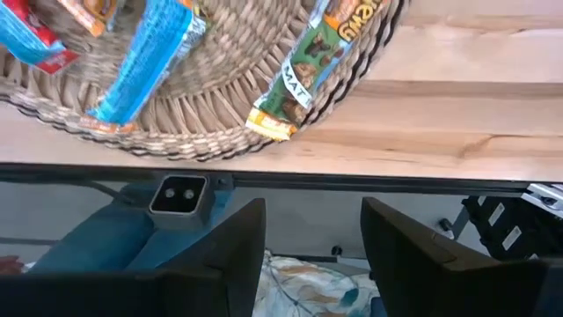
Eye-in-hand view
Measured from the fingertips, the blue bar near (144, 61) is 15.0 cm away.
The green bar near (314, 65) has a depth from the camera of 18.0 cm.
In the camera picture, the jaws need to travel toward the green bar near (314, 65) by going up.
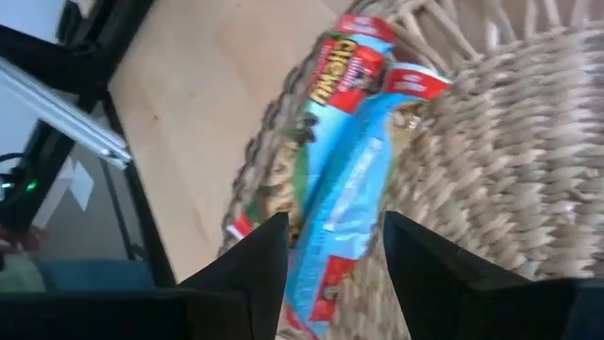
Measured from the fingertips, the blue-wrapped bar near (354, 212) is 2.7 cm away.
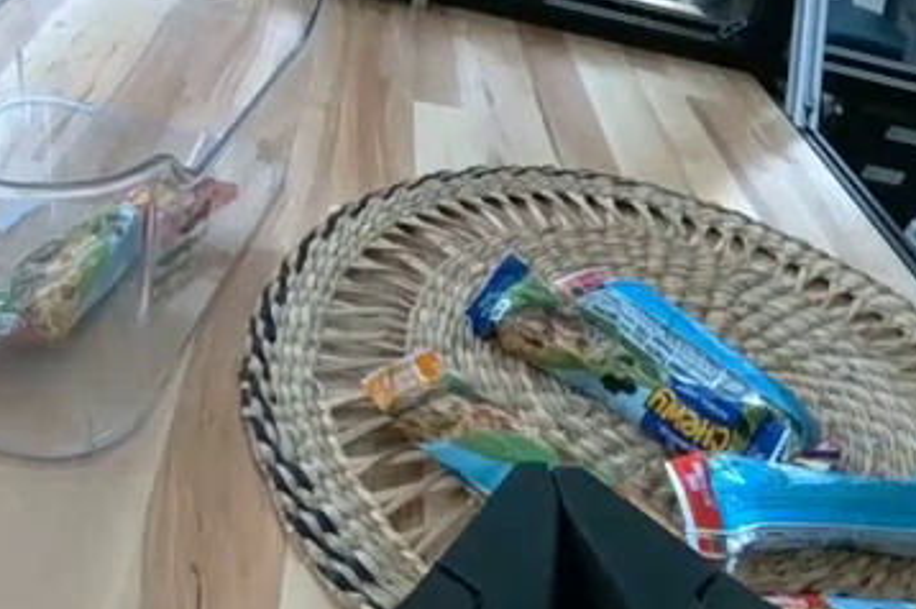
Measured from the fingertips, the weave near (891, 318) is 34.4 cm away.
